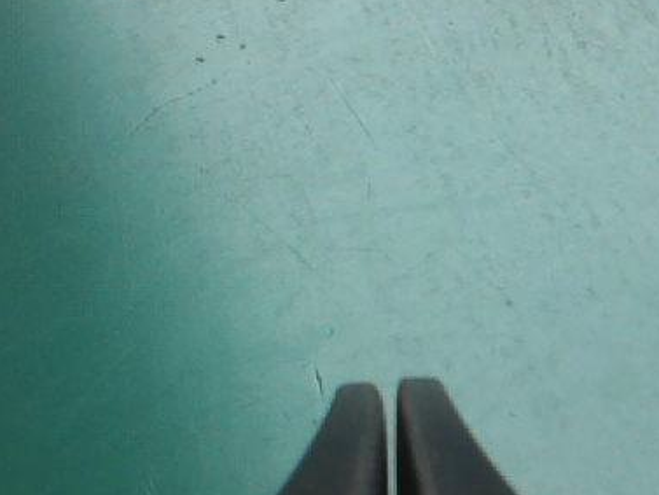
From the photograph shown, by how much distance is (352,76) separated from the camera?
1.046 ft

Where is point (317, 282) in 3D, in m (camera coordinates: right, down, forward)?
(-0.004, 0.011, 0.274)

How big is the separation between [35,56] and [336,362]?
17.4cm

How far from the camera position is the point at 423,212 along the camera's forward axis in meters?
0.284

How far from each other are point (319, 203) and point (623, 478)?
127mm

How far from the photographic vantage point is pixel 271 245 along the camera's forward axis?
28.3cm

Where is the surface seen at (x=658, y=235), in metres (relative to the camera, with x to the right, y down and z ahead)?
(0.105, -0.004, 0.272)

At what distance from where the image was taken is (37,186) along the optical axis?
304mm

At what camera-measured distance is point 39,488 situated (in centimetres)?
24.9

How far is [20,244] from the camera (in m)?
0.292

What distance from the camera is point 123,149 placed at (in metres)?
0.309

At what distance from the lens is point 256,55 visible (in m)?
0.328

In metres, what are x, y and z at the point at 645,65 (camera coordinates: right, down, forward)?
(0.116, -0.067, 0.309)

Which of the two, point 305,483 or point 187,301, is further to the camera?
point 187,301

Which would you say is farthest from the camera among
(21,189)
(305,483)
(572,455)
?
(21,189)

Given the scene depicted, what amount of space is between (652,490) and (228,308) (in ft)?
0.438

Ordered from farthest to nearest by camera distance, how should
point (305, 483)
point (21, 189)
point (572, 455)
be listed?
point (21, 189)
point (572, 455)
point (305, 483)

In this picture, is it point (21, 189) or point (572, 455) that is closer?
point (572, 455)

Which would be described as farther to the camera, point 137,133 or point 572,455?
point 137,133

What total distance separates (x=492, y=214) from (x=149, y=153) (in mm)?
121

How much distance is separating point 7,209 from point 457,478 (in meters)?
0.246

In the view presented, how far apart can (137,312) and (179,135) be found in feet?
0.231

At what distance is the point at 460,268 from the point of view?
0.272 m
